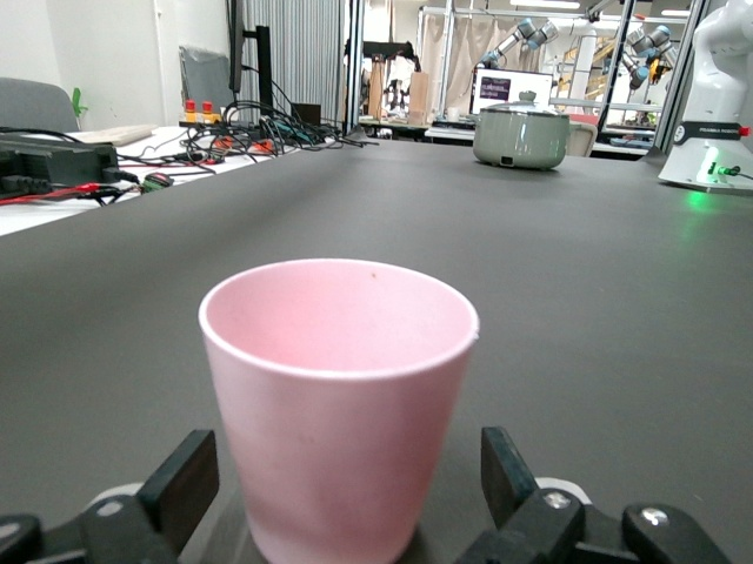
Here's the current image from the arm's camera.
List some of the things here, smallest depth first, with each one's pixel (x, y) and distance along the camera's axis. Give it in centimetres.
1. pink cup: [337, 382], 9.5 cm
2. green pot: [524, 134], 113.7 cm
3. computer monitor: [238, 33], 114.0 cm
4. gray chair: [24, 103], 177.2 cm

